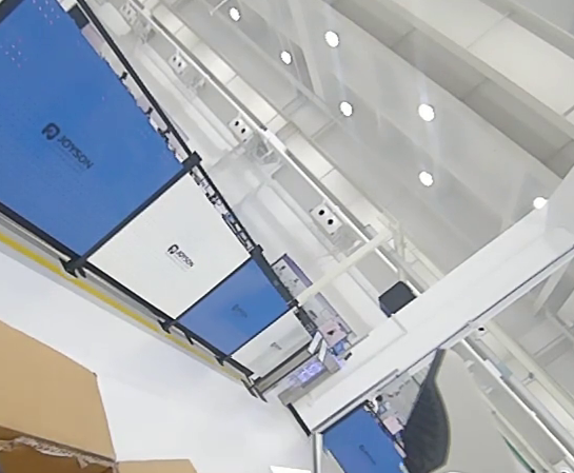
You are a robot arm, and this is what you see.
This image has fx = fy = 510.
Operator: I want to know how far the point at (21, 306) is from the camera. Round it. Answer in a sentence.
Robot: I'd say 2.3 m.
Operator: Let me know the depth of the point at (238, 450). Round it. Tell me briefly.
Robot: Maybe 3.9 m.
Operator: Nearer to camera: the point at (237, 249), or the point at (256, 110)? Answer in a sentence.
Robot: It's the point at (237, 249).
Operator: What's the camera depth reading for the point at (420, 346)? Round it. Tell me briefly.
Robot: Looks like 6.0 m.
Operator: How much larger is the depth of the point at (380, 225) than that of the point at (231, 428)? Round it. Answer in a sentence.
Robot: The point at (380, 225) is 3.9 m farther back.
